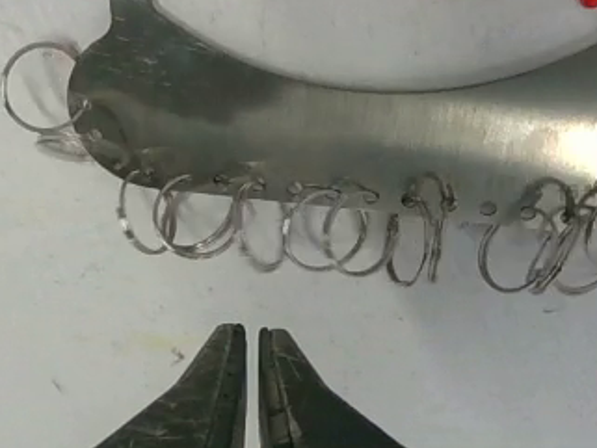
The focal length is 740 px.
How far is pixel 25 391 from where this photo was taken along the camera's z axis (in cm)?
25.8

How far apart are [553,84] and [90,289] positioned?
0.478 ft

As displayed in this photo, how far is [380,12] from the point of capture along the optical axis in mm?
171

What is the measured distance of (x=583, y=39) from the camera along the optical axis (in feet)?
0.555

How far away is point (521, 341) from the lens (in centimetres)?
21.5

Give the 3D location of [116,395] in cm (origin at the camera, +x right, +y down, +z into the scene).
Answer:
(-6.4, 6.0, 25.1)

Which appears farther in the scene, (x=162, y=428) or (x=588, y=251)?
(x=588, y=251)

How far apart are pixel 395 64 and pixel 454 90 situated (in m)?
0.016

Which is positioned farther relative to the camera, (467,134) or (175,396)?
(467,134)

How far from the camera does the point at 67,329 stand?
23.8 centimetres

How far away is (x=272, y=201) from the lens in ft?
0.662

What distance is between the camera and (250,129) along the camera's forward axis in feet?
0.623

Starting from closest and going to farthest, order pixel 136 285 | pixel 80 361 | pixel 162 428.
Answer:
pixel 162 428 → pixel 136 285 → pixel 80 361

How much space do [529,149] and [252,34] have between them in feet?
0.242

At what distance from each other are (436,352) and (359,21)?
0.336ft

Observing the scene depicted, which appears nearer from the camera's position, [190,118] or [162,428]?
[162,428]

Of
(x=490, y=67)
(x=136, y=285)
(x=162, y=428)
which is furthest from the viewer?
(x=136, y=285)

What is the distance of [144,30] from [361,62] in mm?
54

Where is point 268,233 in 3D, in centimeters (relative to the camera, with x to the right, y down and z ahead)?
(-0.9, 0.3, 20.7)

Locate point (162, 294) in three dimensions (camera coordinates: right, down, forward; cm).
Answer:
(-4.2, 2.2, 22.5)

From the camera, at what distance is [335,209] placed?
0.655ft

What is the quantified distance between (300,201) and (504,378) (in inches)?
3.34

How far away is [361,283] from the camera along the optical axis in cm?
21.2
